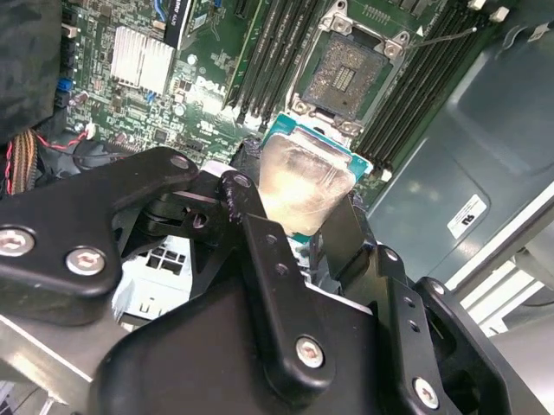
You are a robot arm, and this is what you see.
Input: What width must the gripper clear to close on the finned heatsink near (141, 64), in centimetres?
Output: Around 4.4 centimetres, I'd say.
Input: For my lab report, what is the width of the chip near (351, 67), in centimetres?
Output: About 4.6 centimetres across.
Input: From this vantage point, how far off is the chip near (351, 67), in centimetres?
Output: Roughly 27.8 centimetres from the viewpoint.
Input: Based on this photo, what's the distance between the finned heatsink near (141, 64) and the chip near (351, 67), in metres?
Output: About 0.170 metres.
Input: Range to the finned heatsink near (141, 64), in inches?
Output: 10.9 inches from the camera.
